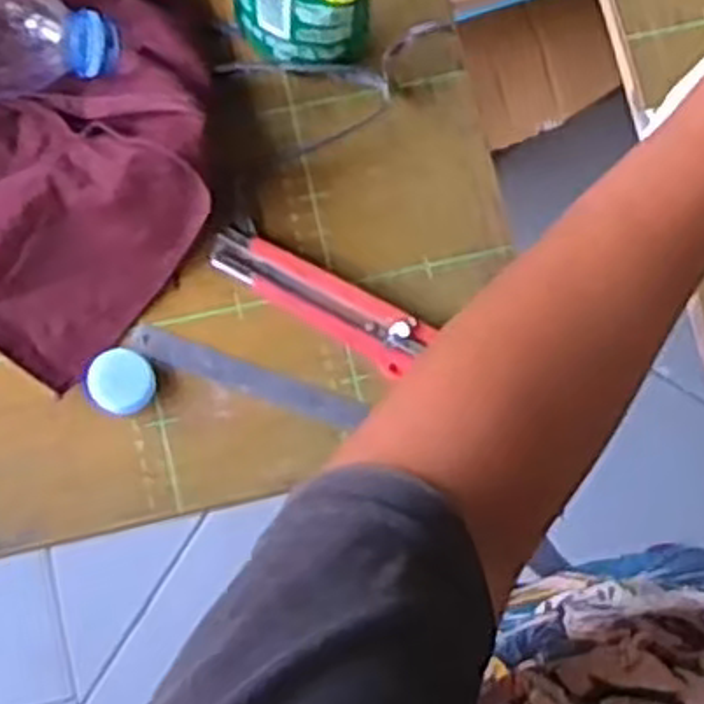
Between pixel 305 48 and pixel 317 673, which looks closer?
pixel 317 673

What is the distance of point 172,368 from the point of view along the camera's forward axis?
1.840 ft

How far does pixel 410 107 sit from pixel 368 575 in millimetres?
342

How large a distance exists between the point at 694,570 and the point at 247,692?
0.292 meters

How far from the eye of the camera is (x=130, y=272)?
0.570 meters

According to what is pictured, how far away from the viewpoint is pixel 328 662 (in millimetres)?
272

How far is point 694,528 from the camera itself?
145.1cm

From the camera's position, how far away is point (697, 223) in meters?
0.383

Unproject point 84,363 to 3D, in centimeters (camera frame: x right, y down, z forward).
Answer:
(-13.5, 0.6, 55.2)

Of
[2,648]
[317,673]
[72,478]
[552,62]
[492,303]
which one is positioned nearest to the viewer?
[317,673]

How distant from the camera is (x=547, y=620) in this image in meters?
0.433

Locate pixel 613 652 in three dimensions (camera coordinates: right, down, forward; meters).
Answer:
(0.094, 0.108, 0.382)

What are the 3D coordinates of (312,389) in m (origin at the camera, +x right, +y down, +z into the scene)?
(-0.020, 0.020, 0.561)

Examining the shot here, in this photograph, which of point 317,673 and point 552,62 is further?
point 552,62

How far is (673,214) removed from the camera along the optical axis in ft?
1.237

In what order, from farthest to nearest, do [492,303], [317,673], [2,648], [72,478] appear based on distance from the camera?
1. [2,648]
2. [72,478]
3. [492,303]
4. [317,673]

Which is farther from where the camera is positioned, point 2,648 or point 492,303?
point 2,648

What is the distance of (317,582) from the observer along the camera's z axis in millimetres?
292

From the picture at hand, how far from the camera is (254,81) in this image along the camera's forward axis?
589 millimetres

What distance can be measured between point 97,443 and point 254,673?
0.990ft

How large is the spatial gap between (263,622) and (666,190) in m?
0.210

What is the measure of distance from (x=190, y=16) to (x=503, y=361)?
0.334 metres

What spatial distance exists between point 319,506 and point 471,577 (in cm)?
5.1
